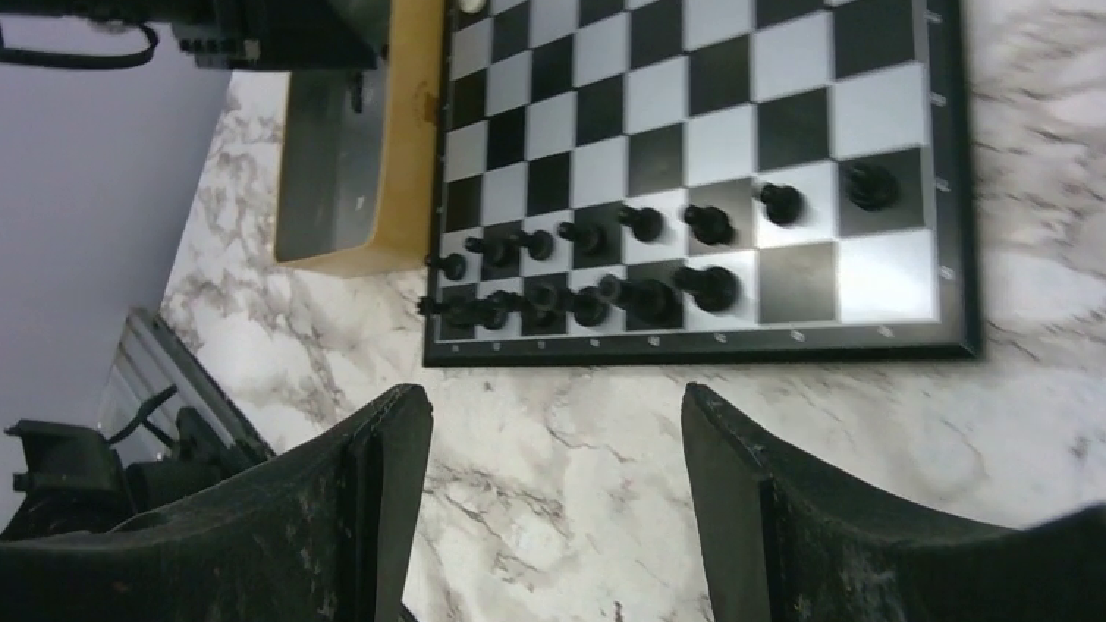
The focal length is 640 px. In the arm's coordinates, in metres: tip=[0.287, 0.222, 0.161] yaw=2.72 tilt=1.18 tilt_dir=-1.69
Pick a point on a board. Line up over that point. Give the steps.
Board: pixel (734, 91)
Where the gripper would land: (772, 421)
Error right in the image: about 0.002 m
Error up in the image: about 0.139 m
Image right, in the arm's axes = (cos(yaw), sin(yaw)) = (cos(2.72), sin(2.72)) = (-0.912, 0.409)
Image up, in the arm's axes = (-sin(yaw), cos(yaw)) = (-0.409, -0.912)
Move = error right * image right + error up * image up = 0.002 * (-0.912, 0.409) + 0.139 * (-0.409, -0.912) = (-0.059, -0.126) m
Target = tip + move = (0.287, 0.222) + (-0.059, -0.126) = (0.228, 0.096) m
Distance to move = sqrt((-0.059)^2 + (-0.126)^2) = 0.139 m
Lined up before moving (within 0.02 m)? 0.139 >= 0.02, so no
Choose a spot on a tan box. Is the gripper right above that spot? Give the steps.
Tan box: pixel (358, 157)
Where the gripper would land: (772, 421)
Error right in the image: about -0.285 m
Error up in the image: about 0.199 m
Image right, in the arm's axes = (cos(yaw), sin(yaw)) = (cos(2.72), sin(2.72)) = (-0.912, 0.409)
Image up, in the arm's axes = (-sin(yaw), cos(yaw)) = (-0.409, -0.912)
Move = error right * image right + error up * image up = -0.285 * (-0.912, 0.409) + 0.199 * (-0.409, -0.912) = (0.179, -0.298) m
Target = tip + move = (0.287, 0.222) + (0.179, -0.298) = (0.466, -0.076) m
Distance to move = sqrt(0.179^2 + (-0.298)^2) = 0.348 m
Lined up (within 0.02 m)? 0.348 >= 0.02, so no
